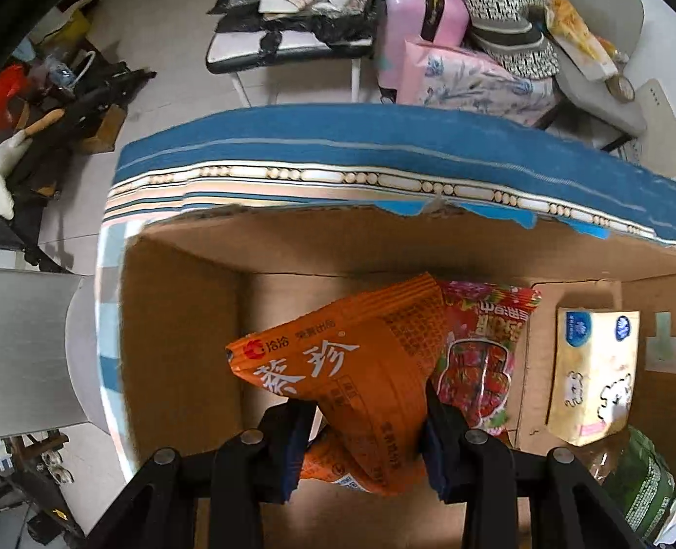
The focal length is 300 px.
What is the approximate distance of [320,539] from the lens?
16.2 cm

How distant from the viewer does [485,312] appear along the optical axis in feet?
0.501

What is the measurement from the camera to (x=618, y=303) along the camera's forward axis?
17.1cm

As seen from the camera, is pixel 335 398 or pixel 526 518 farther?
pixel 526 518

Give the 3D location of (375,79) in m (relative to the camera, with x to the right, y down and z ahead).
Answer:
(0.115, -0.685, 0.879)

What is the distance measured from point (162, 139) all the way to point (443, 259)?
0.251m

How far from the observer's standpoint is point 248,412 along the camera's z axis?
17.7 cm

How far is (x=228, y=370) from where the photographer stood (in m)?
0.163

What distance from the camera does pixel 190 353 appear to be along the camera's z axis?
0.124 metres

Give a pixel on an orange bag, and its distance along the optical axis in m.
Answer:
(353, 384), 0.087 m

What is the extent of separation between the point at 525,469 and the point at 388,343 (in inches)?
2.32

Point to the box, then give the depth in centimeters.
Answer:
[178,339], 11.6 centimeters

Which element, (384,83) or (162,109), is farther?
(162,109)

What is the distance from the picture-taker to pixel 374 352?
91mm

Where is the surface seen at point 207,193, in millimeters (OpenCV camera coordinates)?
(-93, -59, 193)

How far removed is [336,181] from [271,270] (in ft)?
0.234

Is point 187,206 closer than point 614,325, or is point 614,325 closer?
point 614,325

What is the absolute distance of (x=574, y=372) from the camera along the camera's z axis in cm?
14.2

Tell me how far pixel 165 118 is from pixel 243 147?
1.229 meters
